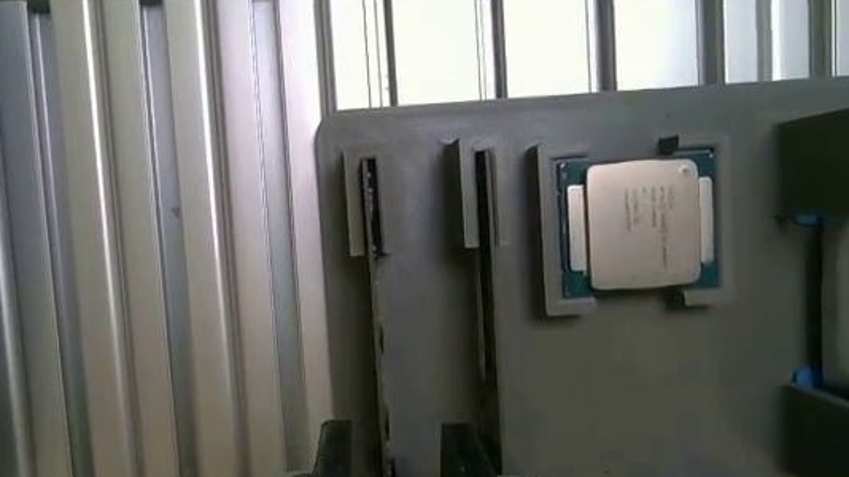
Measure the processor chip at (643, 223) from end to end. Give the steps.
Actual size ≈ 4.1 cm
Opposite edges: (640, 161), (647, 287)
Apparent size = sqrt((647 - 640)^2 + (287 - 161)^2) = 126 px
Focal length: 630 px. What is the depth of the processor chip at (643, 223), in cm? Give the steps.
Depth = focal length * actual size / apparent size = 630 * 4.1 / 126 = 20.5 cm
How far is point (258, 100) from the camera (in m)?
0.226
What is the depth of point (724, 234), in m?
0.209
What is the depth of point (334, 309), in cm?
22.5
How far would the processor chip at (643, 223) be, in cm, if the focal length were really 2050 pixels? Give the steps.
Depth = focal length * actual size / apparent size = 2050 * 4.1 / 126 = 66.7 cm
